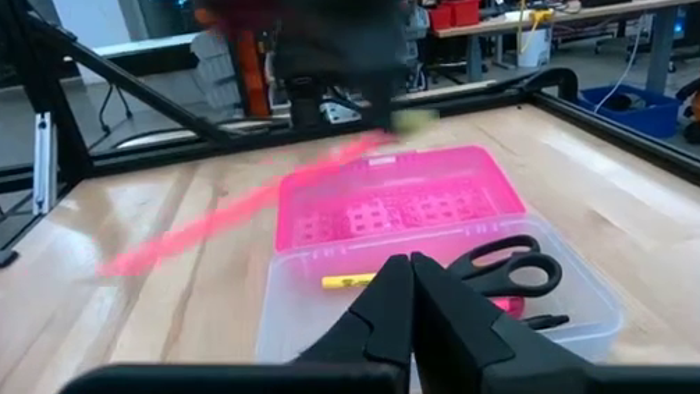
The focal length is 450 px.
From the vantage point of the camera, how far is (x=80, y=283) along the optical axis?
0.407 m

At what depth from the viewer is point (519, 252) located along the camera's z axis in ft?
1.073

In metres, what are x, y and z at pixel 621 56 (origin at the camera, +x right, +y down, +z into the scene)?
(2.093, -1.084, 3.385)

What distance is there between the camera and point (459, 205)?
43.2 cm

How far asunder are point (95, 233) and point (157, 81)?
3219 mm

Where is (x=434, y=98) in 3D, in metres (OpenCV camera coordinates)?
(0.136, -0.158, 0.715)

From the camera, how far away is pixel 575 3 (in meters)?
2.172

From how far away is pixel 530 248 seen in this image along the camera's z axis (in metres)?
0.338

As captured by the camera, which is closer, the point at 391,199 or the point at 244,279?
the point at 244,279

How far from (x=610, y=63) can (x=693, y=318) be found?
3.571 meters

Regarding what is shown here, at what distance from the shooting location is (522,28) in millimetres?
2008

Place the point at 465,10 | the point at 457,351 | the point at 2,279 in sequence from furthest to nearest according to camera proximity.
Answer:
the point at 465,10
the point at 2,279
the point at 457,351

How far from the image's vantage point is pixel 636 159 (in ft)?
1.569

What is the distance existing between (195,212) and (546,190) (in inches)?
14.72

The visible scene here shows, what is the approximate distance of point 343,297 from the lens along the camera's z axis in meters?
0.341

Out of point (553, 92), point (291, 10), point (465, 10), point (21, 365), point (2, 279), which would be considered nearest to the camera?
point (291, 10)

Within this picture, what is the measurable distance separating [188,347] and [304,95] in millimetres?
420

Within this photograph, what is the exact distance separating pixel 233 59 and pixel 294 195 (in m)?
2.187

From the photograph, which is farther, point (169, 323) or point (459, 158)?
point (459, 158)

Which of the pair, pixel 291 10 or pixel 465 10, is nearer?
pixel 291 10

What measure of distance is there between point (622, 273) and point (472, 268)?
111 mm

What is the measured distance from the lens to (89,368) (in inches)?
12.32

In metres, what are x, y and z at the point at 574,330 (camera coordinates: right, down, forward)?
(0.134, 0.080, 0.264)
